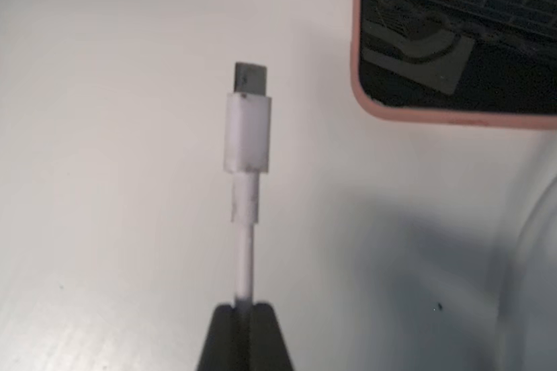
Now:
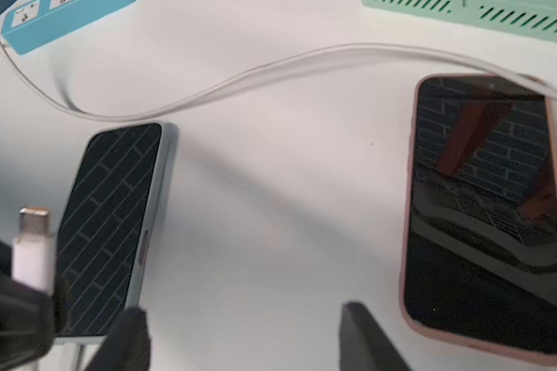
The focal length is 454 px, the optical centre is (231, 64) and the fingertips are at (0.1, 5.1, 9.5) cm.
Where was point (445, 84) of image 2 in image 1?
out of view
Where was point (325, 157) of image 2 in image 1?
out of view
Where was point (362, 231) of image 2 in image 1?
[294, 1]
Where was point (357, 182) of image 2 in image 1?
out of view
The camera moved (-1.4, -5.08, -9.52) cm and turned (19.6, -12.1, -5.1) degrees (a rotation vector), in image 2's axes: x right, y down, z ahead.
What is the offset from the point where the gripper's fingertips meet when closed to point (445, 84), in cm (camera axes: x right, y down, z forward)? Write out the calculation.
Match in image 1: out of view, so can't triangulate
Depth by eye ~ 30.0 cm
Right of the camera = (x - centre x) * depth / focal length = (445 - 231) * 30.0 / 454 = 14.1 cm
Down from the camera = (y - centre y) * depth / focal length = (84 - 64) * 30.0 / 454 = 1.3 cm
Offset = (right, down, depth) - fingertips = (14.1, 1.3, 30.0) - (0.1, 5.1, 9.5) = (14.0, -3.8, 20.5) cm
Would closing now pinch that exact spot? no
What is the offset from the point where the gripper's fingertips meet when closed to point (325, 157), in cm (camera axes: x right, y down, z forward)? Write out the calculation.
Match in image 1: out of view, so can't triangulate
Depth by eye ~ 30.2 cm
Right of the camera ~ 6.2 cm
Down from the camera ~ 5.8 cm
Offset = (right, down, depth) - fingertips = (6.2, 5.8, 30.2) - (0.1, 5.1, 9.5) = (6.1, 0.7, 20.7) cm
Would closing now pinch that exact spot? no
